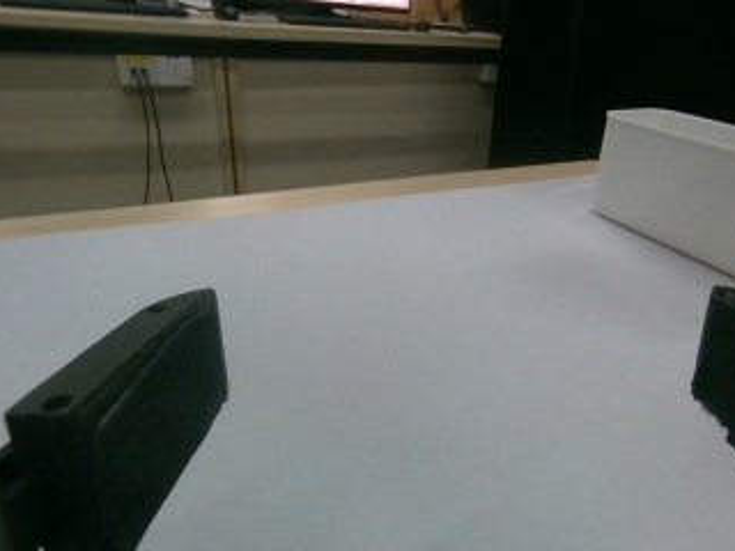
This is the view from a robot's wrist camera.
Input: I'm trying to figure out if the bin at (685, 173) or the spot at (605, 522) is closer to the camera. Which?
Options: the spot at (605, 522) | the bin at (685, 173)
Output: the spot at (605, 522)
Input: I'm trying to figure out if the spot at (42, 276) or the spot at (582, 67) is closer to the camera. Which?
Options: the spot at (582, 67) | the spot at (42, 276)
Output: the spot at (42, 276)
Input: I'm trying to figure out if the spot at (63, 471) or the spot at (205, 487) is closer to the camera. Which?
Options: the spot at (63, 471) | the spot at (205, 487)
Output: the spot at (63, 471)
